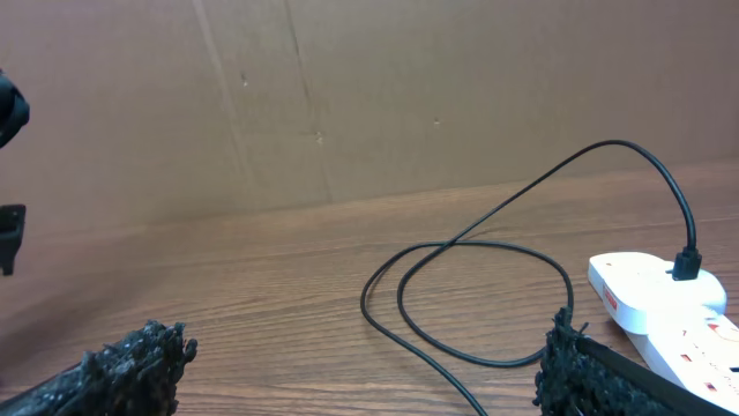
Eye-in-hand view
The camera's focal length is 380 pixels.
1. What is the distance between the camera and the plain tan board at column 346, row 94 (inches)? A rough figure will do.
23 inches
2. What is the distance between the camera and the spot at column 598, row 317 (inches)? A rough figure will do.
13 inches
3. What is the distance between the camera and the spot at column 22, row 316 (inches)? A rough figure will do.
20 inches
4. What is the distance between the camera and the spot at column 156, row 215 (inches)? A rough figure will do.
29 inches
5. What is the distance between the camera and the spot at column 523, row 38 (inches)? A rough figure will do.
21 inches
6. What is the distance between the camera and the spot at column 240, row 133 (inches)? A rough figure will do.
25 inches
